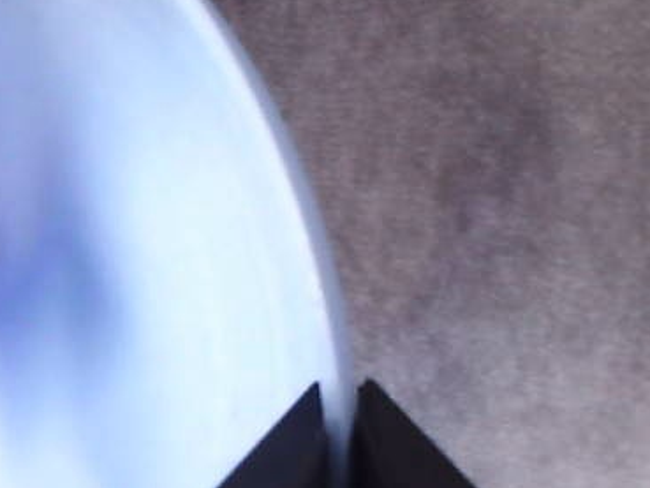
Point column 194, row 390 sits 15cm from the camera.
Measured from the camera, point column 97, row 298 is 17cm away.
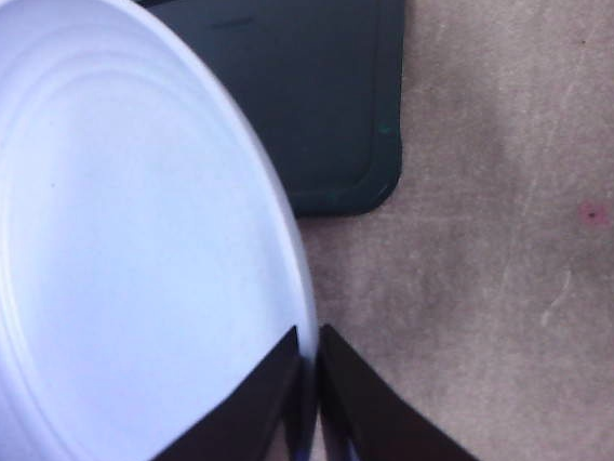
Point column 518, row 451 sits 19cm from the camera.
Measured from the camera, point column 122, row 139 is 16cm away.
